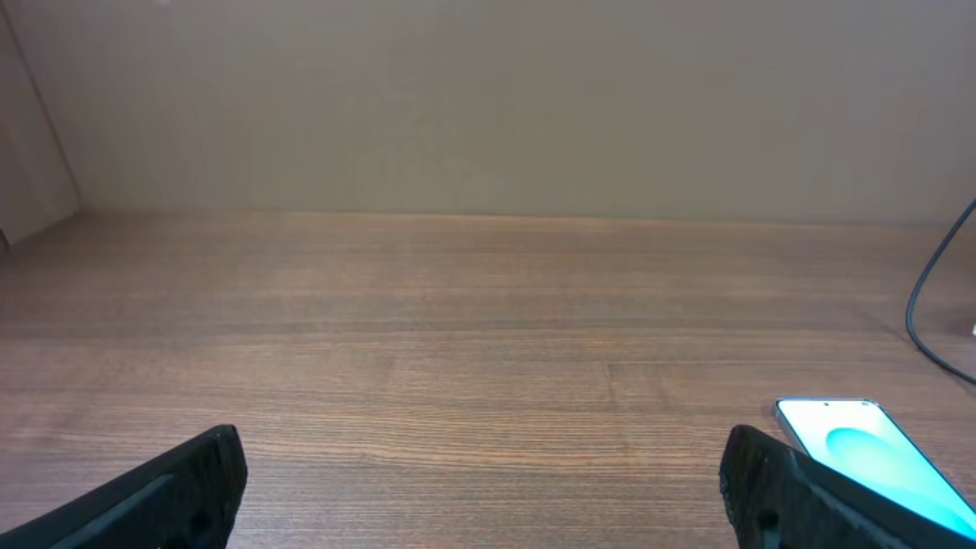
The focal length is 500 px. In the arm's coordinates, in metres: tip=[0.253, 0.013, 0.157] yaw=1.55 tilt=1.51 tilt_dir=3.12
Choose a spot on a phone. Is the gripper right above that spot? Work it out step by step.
Phone: pixel (842, 429)
Going straight down, the gripper lands: below the image
Offset right in the image ≈ 0.233 m
Offset up in the image ≈ 0.162 m
Image right, in the arm's axes = (cos(yaw), sin(yaw)) = (cos(1.55), sin(1.55)) = (0.021, 1.000)
Image up, in the arm's axes = (-sin(yaw), cos(yaw)) = (-1.000, 0.021)
Move = offset right × image right + offset up × image up = 0.233 × (0.021, 1.000) + 0.162 × (-1.000, 0.021) = (-0.157, 0.236) m
New position = tip + move = (0.253, 0.013) + (-0.157, 0.236) = (0.096, 0.249) m
Distance to move = √((-0.157)² + 0.236²) = 0.283 m
Lined up (within 0.02 m)? 0.283 ≥ 0.02, so no
